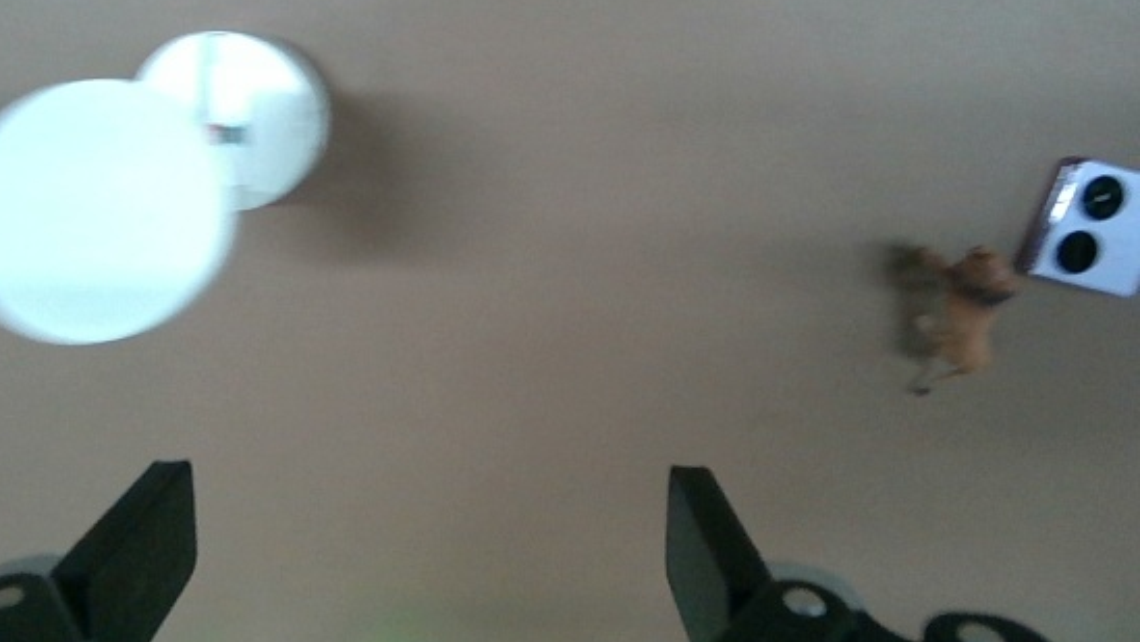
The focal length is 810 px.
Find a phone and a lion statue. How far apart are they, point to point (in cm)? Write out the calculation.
Phone: pixel (1084, 225), depth: about 54.5 cm
Lion statue: pixel (962, 316), depth: about 52.8 cm
Gap in the image plane: about 11.2 cm
Depth gap = 54.5 - 52.8 = 1.7 cm
Distance = sqrt(gap in the image plane^2 + depth gap^2) = sqrt(11.2^2 + 1.7^2) = 11.3 cm
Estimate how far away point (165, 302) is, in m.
0.343
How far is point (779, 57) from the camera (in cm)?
53.8
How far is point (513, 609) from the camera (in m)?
0.646
